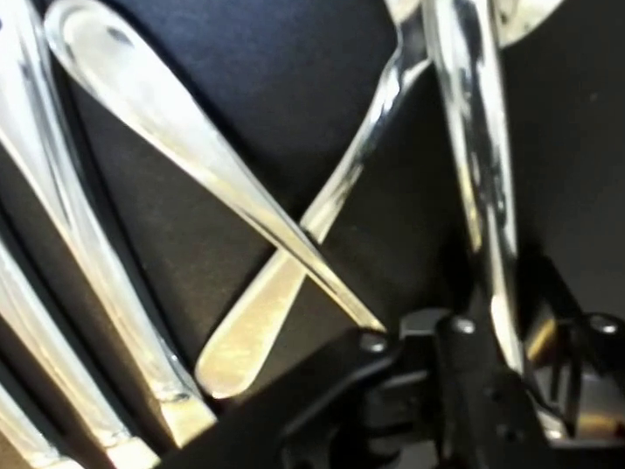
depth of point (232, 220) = 16 cm
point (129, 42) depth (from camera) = 14 cm
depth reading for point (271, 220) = 16 cm
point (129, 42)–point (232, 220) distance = 5 cm
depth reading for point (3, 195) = 16 cm
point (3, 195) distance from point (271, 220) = 6 cm
